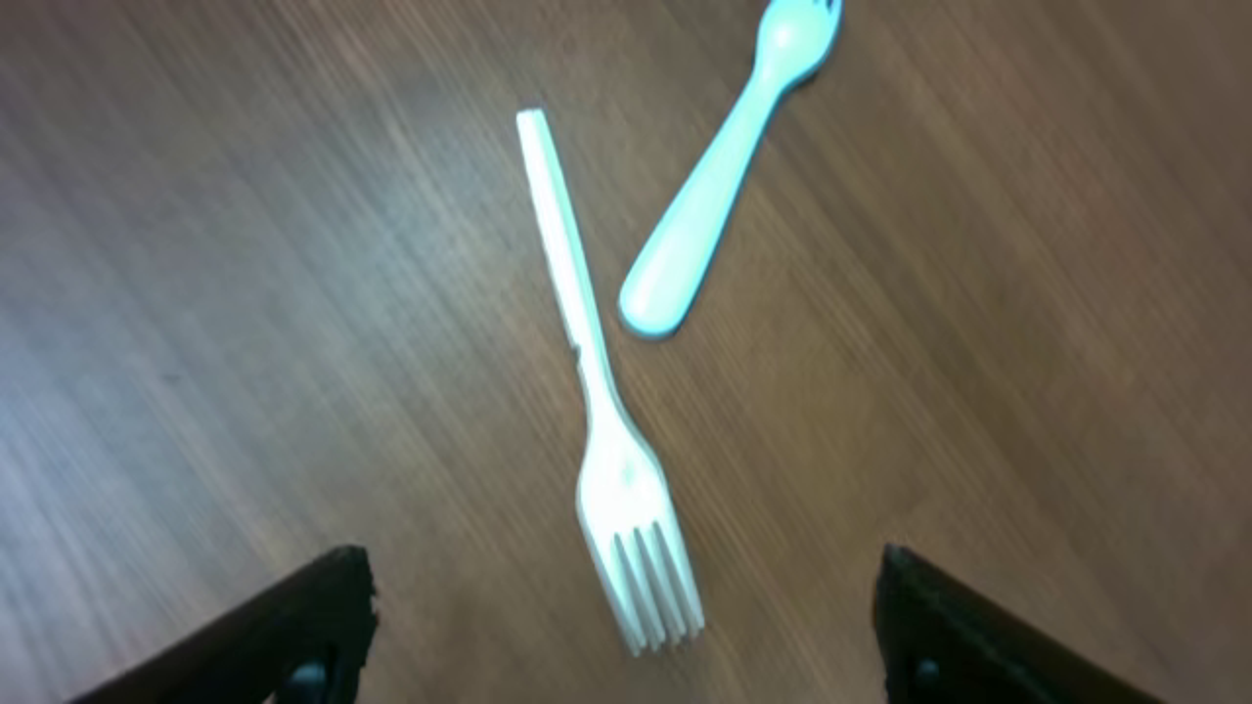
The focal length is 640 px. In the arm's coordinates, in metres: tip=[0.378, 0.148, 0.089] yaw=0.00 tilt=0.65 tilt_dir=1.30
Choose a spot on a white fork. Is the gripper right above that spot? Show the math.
White fork: at (628, 519)
Where the gripper would land: (556, 518)
Error right in the picture ~ 0.022 m
Error up in the picture ~ 0.000 m
Picture right, in the arm's axes = (cos(yaw), sin(yaw)) = (cos(0.00), sin(0.00)) = (1.000, 0.000)
Picture up, in the arm's axes = (-sin(yaw), cos(yaw)) = (0.000, 1.000)
Move = error right * picture right + error up * picture up = 0.022 * (1.000, 0.000) + 0.000 * (0.000, 1.000) = (0.022, 0.000) m
New position = tip + move = (0.378, 0.148) + (0.022, 0.000) = (0.400, 0.148) m
Length of the move = sqrt(0.022**2 + 0.000**2) = 0.022 m
Lined up (within 0.02 m)? 0.022 >= 0.02, so no
